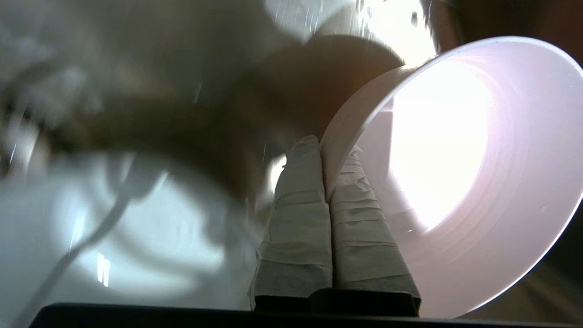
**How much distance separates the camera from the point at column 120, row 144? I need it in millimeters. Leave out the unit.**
171

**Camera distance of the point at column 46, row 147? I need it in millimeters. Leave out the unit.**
162

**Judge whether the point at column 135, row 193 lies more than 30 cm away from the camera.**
no

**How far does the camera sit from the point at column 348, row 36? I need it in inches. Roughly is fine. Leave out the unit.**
7

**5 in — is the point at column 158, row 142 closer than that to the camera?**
no

